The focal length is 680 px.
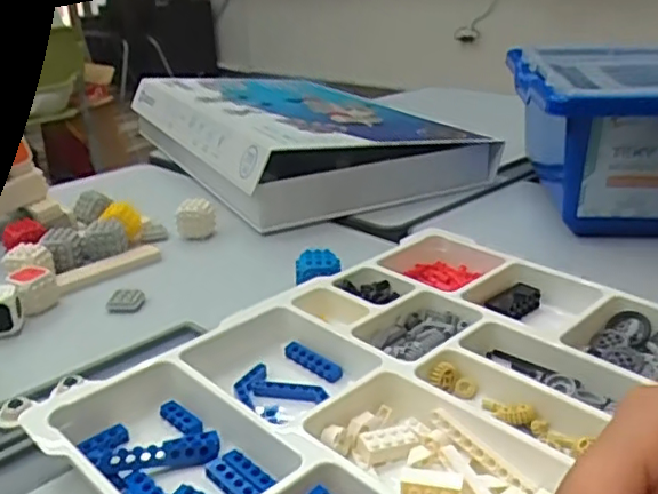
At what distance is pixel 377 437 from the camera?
0.385 m

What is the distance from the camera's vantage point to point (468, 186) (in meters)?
0.773

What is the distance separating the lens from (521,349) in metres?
0.450

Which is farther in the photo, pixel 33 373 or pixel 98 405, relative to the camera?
pixel 33 373

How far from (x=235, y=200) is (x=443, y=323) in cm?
31.2

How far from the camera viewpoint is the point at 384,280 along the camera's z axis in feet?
1.766

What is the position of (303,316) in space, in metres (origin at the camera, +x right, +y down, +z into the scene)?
(-0.018, 0.048, 0.478)

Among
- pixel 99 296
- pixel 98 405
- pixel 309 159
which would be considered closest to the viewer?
pixel 98 405

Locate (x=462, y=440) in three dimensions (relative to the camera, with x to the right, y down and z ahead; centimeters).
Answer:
(7.4, 10.8, 37.9)

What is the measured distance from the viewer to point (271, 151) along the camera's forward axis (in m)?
0.659

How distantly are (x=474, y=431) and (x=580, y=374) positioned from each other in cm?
9.7

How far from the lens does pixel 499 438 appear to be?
0.367m

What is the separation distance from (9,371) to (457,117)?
3.622 feet

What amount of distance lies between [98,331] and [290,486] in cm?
26.1

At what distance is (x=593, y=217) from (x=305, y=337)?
32.8 centimetres

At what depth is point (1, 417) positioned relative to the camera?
42.6cm

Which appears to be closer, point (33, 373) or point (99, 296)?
point (33, 373)

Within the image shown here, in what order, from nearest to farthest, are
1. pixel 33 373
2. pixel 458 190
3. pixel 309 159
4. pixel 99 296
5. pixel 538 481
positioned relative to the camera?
pixel 538 481, pixel 33 373, pixel 99 296, pixel 309 159, pixel 458 190

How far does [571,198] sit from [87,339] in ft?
1.442

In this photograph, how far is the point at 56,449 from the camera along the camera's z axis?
0.360 metres

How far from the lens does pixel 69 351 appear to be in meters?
0.505

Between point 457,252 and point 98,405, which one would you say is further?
point 457,252

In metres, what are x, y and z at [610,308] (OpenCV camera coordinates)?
(0.203, 0.044, 0.493)
